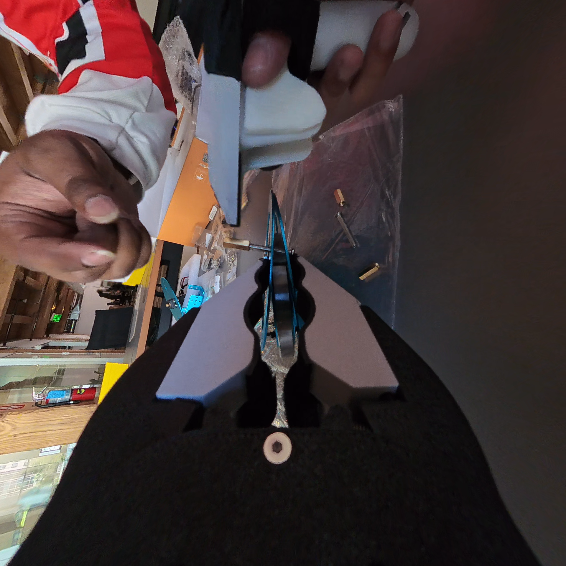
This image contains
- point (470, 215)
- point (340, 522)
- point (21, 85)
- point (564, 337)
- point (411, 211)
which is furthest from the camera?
point (21, 85)

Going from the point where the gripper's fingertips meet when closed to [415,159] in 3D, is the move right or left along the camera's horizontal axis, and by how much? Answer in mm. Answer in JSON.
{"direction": "right", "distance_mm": 89}

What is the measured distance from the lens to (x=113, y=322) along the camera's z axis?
80.28 inches

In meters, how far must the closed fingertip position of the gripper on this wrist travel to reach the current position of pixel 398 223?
0.083

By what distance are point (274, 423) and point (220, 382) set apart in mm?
184

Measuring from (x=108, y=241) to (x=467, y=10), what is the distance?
271 millimetres

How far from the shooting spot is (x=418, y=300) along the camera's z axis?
14.3cm

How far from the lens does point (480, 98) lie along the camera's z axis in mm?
135

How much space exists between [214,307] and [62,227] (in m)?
0.145

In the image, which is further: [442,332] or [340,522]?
[442,332]

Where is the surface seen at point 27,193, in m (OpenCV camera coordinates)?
(-0.152, -0.053, 0.141)

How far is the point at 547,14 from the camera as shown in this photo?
117 mm

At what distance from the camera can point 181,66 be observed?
1.586ft

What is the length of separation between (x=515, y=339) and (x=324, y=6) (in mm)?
187

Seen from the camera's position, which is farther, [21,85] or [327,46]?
[21,85]

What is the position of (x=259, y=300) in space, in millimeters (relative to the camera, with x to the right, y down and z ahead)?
(-10, 8, 103)

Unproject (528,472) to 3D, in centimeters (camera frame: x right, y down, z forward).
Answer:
(9.9, 7.7, 9.6)

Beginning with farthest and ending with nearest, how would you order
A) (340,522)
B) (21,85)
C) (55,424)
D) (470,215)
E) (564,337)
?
(21,85) > (55,424) > (470,215) > (564,337) > (340,522)

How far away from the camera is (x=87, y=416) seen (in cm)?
199.4

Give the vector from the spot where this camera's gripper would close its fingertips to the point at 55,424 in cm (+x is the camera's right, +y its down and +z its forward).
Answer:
(-179.9, 113.9, 172.8)

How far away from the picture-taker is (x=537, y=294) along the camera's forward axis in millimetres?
103

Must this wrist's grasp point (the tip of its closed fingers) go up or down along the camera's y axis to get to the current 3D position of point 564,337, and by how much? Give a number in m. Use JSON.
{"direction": "down", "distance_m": 0.036}

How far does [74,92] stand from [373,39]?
20.6cm

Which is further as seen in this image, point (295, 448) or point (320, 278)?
point (320, 278)

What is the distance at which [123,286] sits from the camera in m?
4.182

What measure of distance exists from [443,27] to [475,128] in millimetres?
89

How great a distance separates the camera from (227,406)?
68 mm
